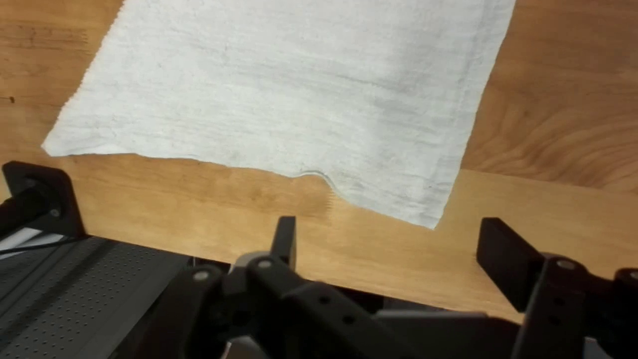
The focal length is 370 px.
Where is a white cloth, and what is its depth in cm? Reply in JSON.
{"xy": [293, 88], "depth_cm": 28.8}
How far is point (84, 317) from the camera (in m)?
0.943
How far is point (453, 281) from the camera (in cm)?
34.2
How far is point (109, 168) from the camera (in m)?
0.356
